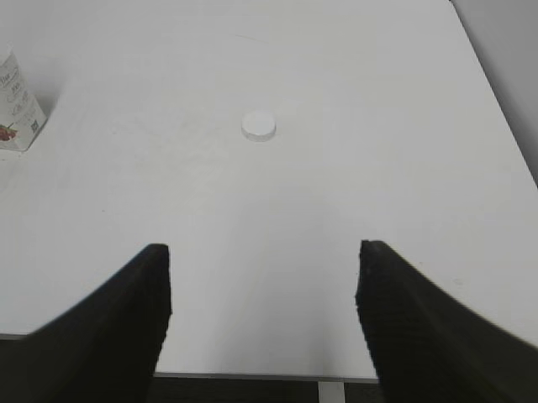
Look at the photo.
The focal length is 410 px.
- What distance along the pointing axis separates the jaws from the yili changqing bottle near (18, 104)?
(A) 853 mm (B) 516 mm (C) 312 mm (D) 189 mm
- C
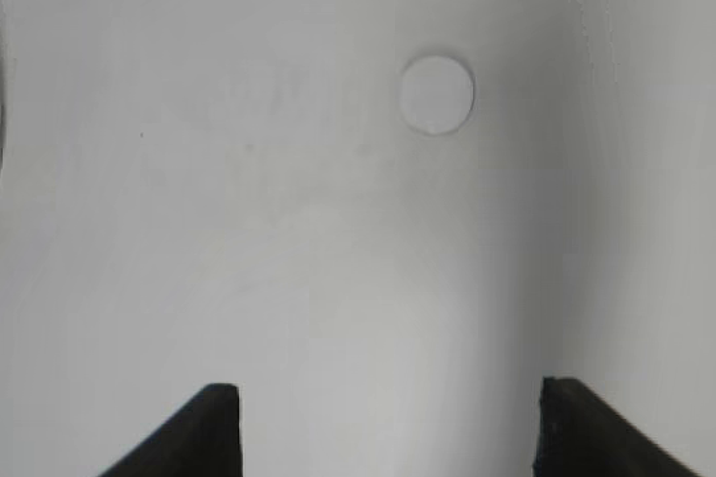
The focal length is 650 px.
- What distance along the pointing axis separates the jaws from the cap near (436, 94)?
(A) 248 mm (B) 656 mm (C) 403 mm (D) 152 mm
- A
